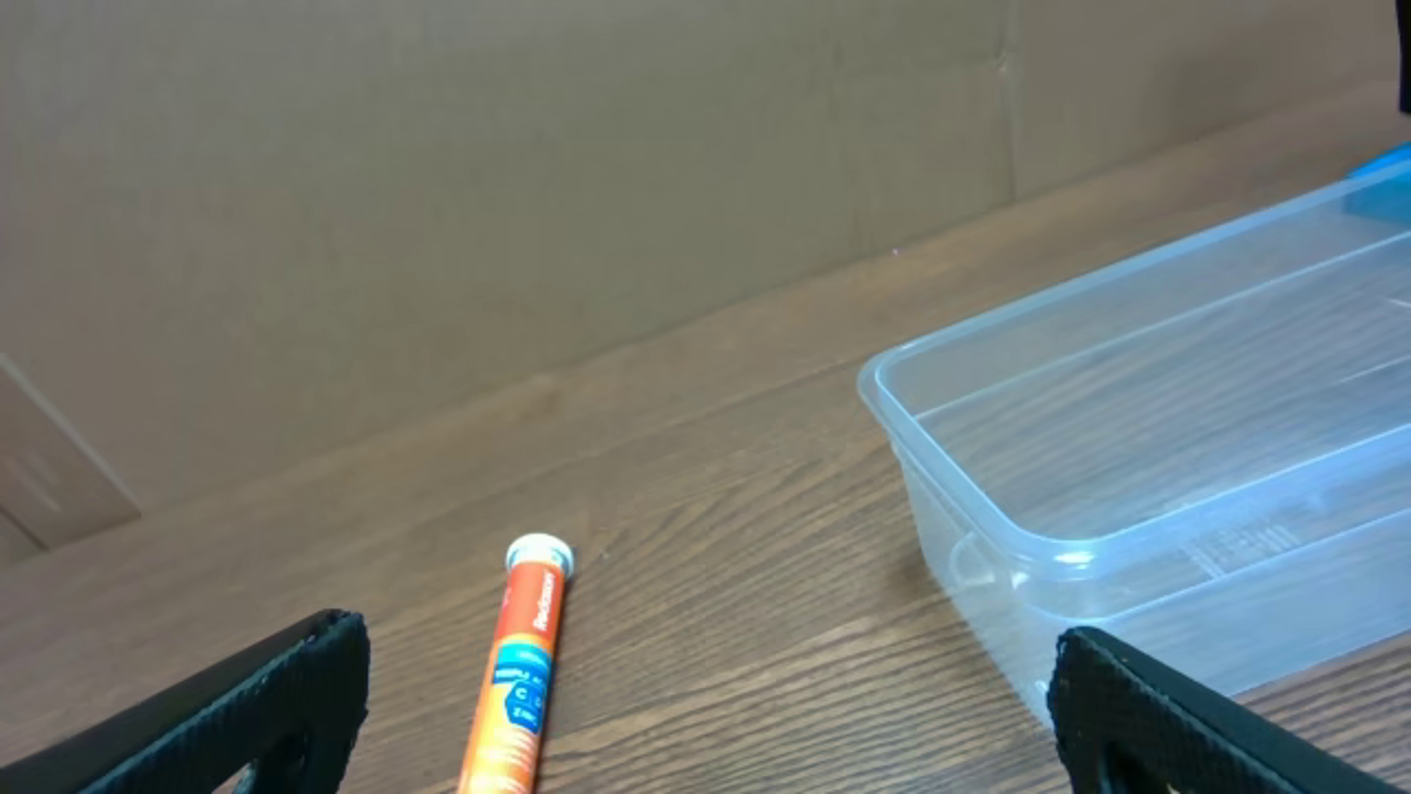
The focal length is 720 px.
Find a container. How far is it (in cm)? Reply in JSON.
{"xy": [1149, 426], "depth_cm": 34.2}
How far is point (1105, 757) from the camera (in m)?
0.083
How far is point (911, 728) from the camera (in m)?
0.258
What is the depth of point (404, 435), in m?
0.599
